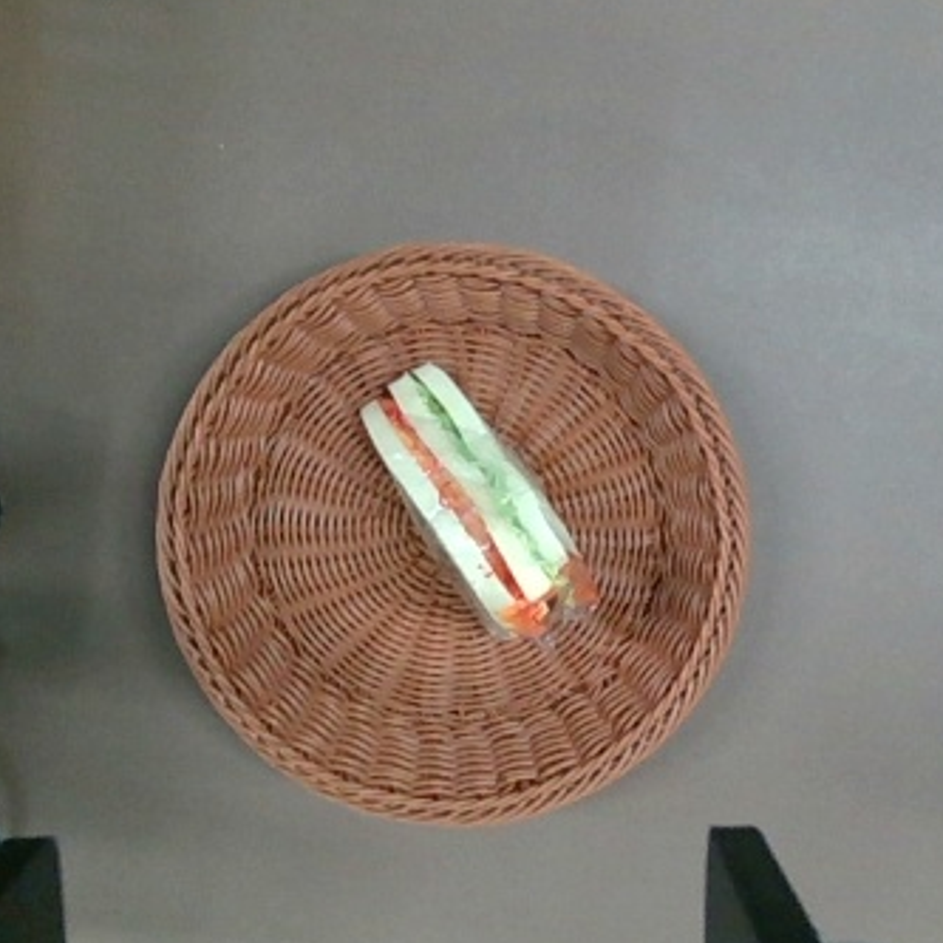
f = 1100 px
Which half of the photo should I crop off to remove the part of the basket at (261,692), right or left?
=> left
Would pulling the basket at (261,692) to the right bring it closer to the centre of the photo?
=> yes
